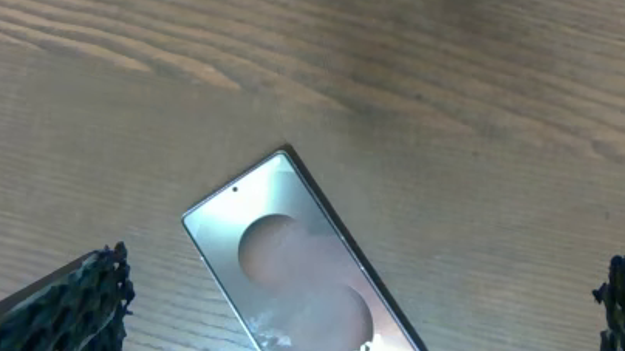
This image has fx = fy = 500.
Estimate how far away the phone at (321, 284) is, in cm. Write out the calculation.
True size ≈ 8.1 cm
Edge pixels: (249, 333), (363, 257)
Size in pixels = √((363 - 249)² + (333 - 257)²) = 137 px
Depth = focal length · true size / size in pixels = 500 · 8.1 / 137 = 29.6 cm
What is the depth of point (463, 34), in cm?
35.5
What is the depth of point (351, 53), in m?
0.347
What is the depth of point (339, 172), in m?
0.329
